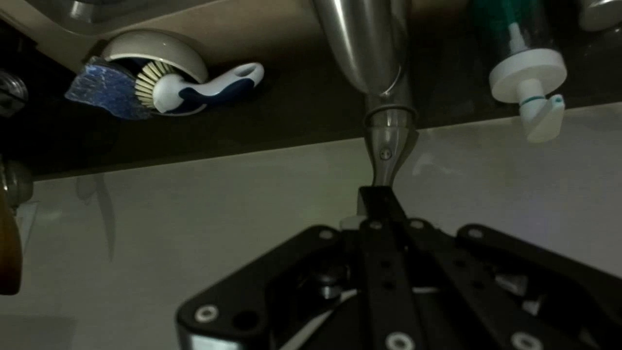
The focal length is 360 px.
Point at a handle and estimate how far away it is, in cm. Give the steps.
Location: (215, 93)
Opposite edges: (185, 99), (263, 74)
Size in pixels = √((263 − 185)² + (99 − 74)²) = 82 px
Physical size ≈ 10.1 cm
Depth = focal length × physical size / size in pixels = 360 × 10.1 / 82 = 44.3 cm
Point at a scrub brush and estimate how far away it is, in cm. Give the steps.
Location: (163, 89)
Opposite edges: (134, 87), (252, 88)
Size in pixels = √((252 − 134)² + (88 − 87)²) = 118 px
Physical size ≈ 14.1 cm
Depth = focal length × physical size / size in pixels = 360 × 14.1 / 118 = 43.0 cm
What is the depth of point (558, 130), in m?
0.29
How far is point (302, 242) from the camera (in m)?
0.12
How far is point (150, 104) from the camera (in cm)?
45.5
